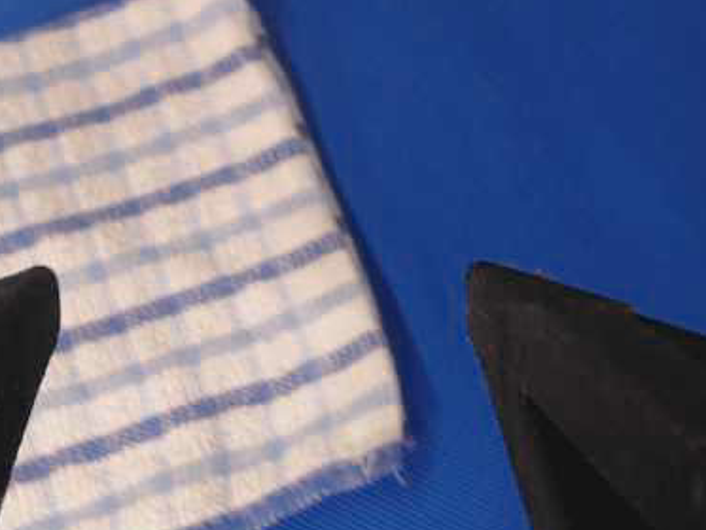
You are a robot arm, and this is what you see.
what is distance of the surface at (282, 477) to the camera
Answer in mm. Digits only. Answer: 277
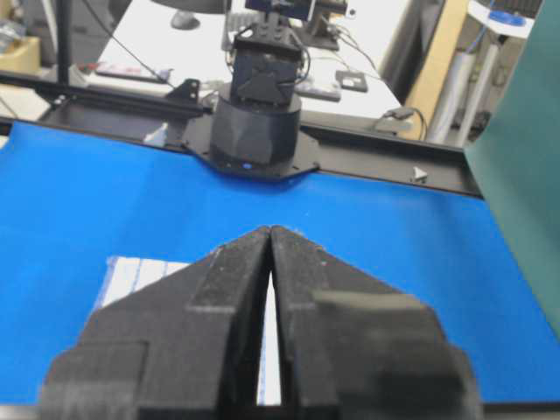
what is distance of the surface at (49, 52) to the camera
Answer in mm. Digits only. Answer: 3018
